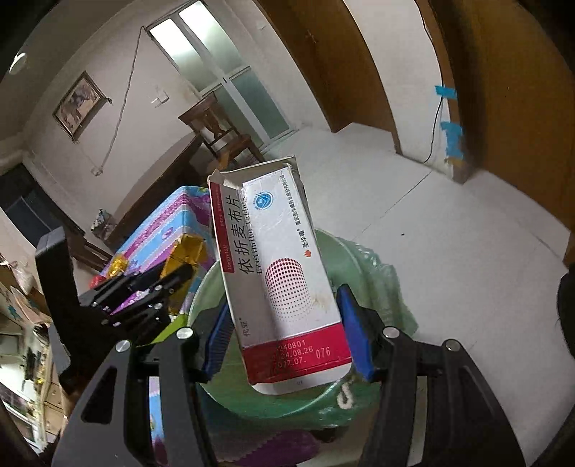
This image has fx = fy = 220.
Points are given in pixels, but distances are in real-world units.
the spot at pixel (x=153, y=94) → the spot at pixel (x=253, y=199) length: 219.1 centimetres
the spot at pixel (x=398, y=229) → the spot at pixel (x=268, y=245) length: 94.3 centimetres
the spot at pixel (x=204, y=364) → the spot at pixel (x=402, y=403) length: 6.4 centimetres
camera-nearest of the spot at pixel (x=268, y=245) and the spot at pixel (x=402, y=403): The spot at pixel (x=402, y=403)
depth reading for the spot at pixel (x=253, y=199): 13.9 centimetres
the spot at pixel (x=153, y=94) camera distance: 140.4 centimetres
